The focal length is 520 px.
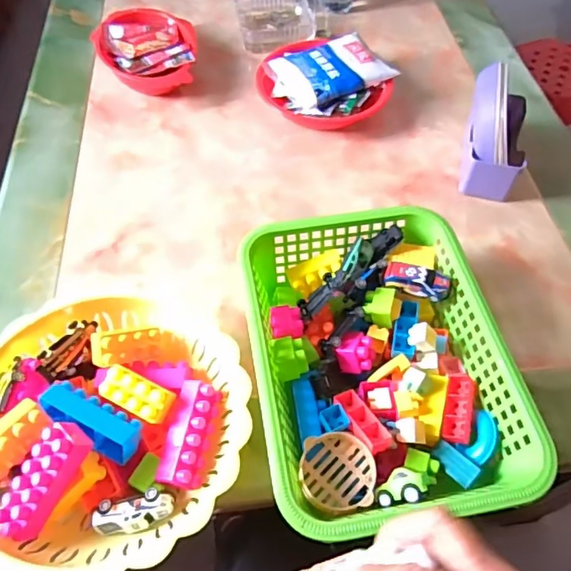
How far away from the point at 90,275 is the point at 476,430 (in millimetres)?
438

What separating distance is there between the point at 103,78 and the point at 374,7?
0.510m

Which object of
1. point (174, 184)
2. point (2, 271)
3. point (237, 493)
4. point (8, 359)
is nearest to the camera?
point (237, 493)

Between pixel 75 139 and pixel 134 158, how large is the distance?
94 millimetres

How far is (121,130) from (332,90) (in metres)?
0.302

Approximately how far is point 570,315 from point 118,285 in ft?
1.637

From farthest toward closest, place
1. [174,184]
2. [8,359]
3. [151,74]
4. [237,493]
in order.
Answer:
1. [151,74]
2. [174,184]
3. [8,359]
4. [237,493]

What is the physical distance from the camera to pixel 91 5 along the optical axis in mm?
921

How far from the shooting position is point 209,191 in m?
0.664

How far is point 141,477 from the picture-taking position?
1.420ft

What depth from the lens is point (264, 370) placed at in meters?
0.441

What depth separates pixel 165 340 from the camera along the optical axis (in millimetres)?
506

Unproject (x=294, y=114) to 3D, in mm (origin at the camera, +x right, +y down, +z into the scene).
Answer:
(12, -238, 721)

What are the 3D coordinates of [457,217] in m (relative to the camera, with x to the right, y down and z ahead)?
(0.216, -0.084, 0.648)

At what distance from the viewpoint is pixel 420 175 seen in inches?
27.03

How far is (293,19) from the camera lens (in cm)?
88.2

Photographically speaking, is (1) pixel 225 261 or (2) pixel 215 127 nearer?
(1) pixel 225 261

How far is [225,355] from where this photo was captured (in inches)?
18.64

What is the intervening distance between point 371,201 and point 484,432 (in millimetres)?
325

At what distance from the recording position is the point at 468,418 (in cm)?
46.2

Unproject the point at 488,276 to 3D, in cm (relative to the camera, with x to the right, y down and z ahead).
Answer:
(23.4, -1.0, 59.7)

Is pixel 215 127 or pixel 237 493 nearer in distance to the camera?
pixel 237 493
